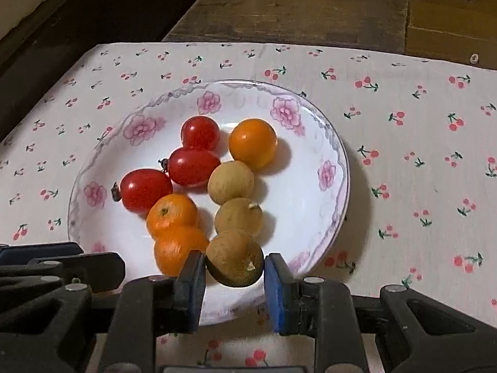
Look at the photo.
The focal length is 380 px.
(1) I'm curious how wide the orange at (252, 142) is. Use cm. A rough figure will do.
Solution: About 3 centimeters
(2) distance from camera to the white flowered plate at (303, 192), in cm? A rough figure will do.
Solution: About 24 centimeters
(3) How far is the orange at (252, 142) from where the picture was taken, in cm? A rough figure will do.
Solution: About 24 centimeters
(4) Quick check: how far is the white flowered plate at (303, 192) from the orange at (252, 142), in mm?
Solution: About 46 millimeters
